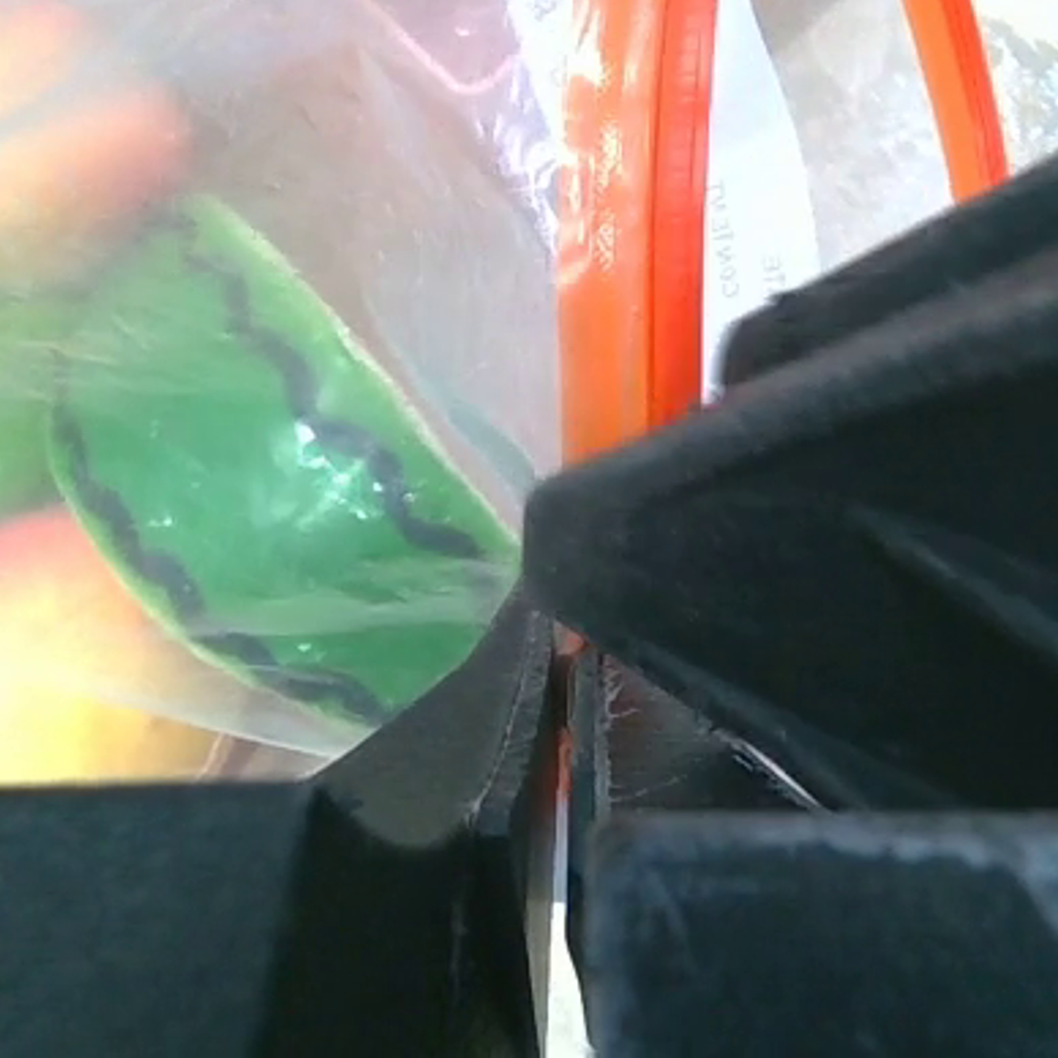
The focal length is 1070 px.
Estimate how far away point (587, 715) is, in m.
0.09
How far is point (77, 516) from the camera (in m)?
0.20
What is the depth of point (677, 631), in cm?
8.4
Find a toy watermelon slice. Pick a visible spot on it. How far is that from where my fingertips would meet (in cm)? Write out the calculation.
Where the fingertips would meet: pixel (576, 591), depth ≈ 14.8 cm
Toy watermelon slice: pixel (260, 484), depth ≈ 19.9 cm
Forward = object depth - fingertip depth = 19.9 - 14.8 = 5.1 cm
Right of the fingertips ≈ -6.2 cm
Down from the fingertips ≈ -1.1 cm
Straight-line distance = √(forward² + right² + down²) = √(5.1² + (-6.2)² + (-1.1)²) = 8.1 cm
